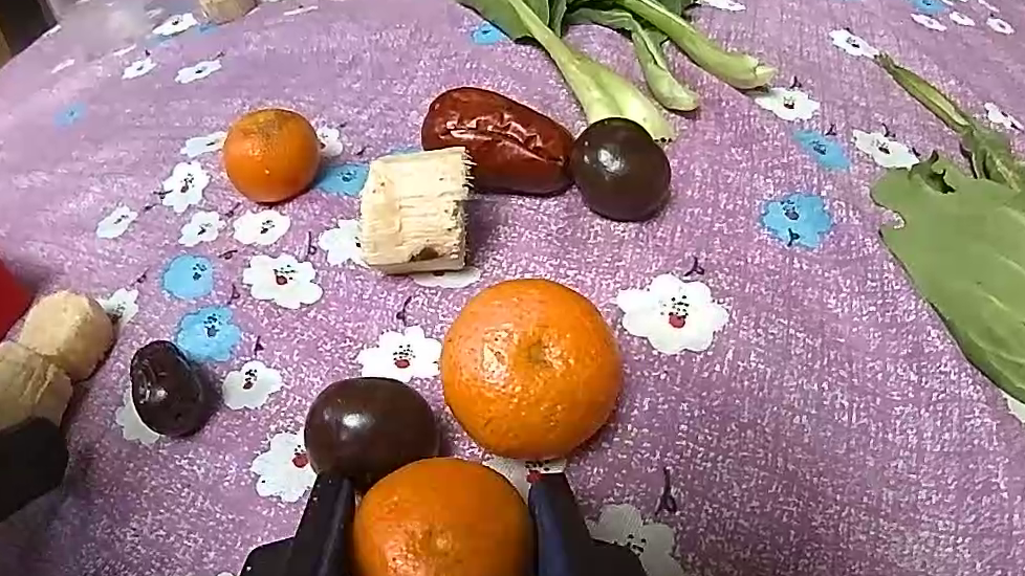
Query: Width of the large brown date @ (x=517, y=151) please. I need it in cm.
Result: 2.8 cm
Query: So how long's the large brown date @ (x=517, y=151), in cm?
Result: 4.7 cm
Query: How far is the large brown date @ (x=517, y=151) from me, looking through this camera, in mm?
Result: 177 mm
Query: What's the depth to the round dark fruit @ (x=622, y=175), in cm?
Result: 16.4 cm
